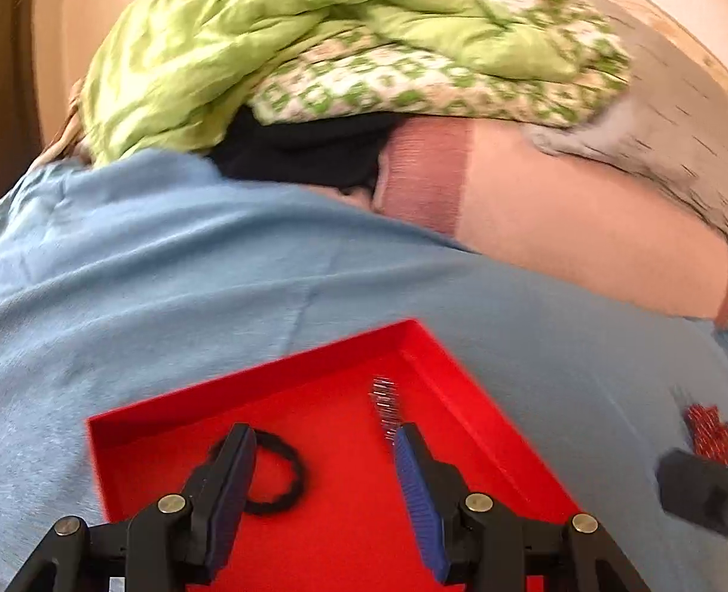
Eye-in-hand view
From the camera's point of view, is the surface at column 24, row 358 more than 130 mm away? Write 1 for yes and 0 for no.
1
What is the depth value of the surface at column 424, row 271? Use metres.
0.39 m
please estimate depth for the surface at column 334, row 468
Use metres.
0.20 m
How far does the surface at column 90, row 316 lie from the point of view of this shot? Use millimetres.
232 mm
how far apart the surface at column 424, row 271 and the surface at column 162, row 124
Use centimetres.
37 cm
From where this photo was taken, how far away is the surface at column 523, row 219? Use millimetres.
467 mm
